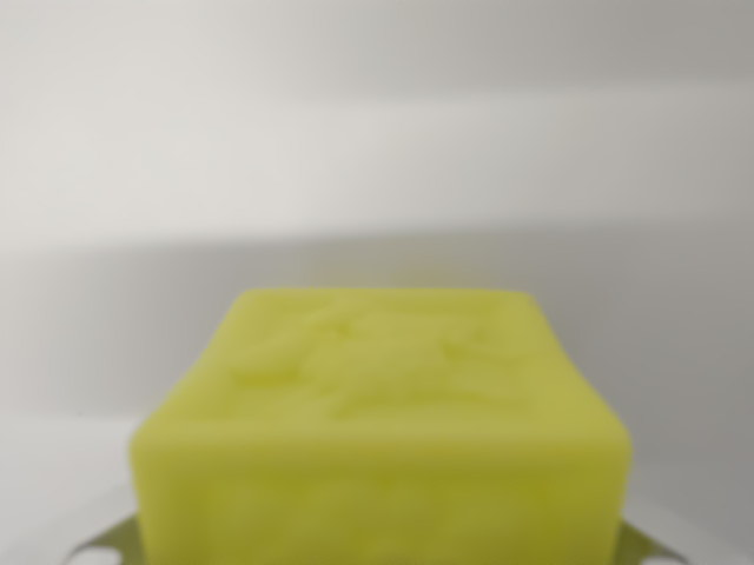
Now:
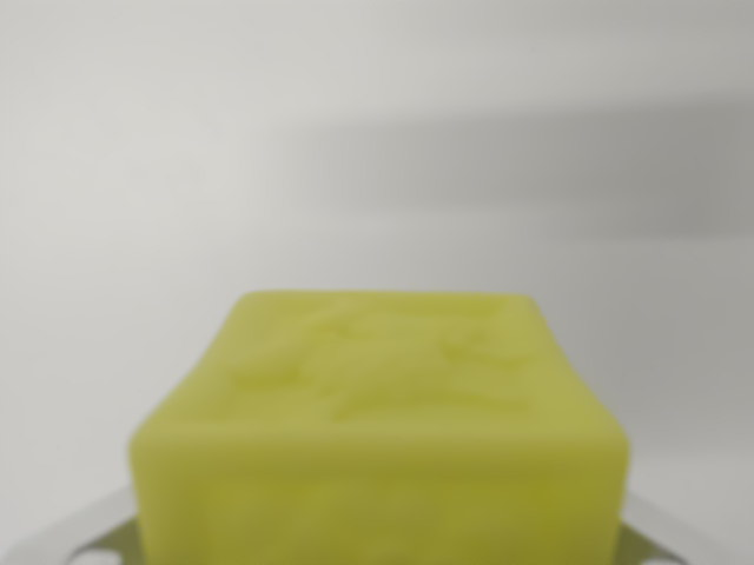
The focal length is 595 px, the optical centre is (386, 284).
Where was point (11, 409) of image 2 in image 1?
out of view
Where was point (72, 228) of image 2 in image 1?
out of view
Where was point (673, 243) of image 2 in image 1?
out of view
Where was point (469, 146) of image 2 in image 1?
[581, 201]
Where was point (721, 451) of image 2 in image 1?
out of view
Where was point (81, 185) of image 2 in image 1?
out of view
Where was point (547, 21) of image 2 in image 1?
out of view
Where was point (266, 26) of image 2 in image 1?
out of view
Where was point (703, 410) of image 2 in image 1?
out of view
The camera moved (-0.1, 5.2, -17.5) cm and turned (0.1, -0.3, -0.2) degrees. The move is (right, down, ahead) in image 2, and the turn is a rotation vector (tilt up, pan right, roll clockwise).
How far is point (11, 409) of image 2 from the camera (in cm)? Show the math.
Match in image 1: out of view, so can't triangulate
Depth ≈ 34.0 cm
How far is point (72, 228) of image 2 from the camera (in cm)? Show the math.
Match in image 1: out of view, so can't triangulate
Depth ≈ 30.9 cm
